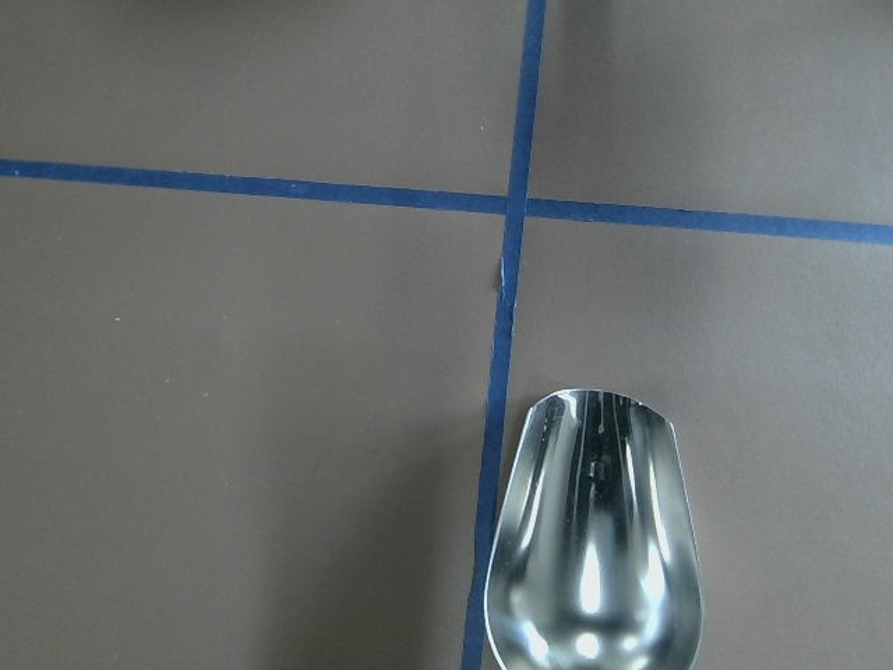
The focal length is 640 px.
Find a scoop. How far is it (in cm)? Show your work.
Position in the image: (592, 536)
Edge pixels: (496, 529), (692, 529)
Span in pixels = 692 - 496 = 196 px
Actual span: about 9.4 cm
Depth = focal length * actual span / span in pixels = 640 * 9.4 / 196 = 30.7 cm
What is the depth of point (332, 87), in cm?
36.3
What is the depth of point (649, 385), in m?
0.336
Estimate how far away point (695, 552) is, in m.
0.308
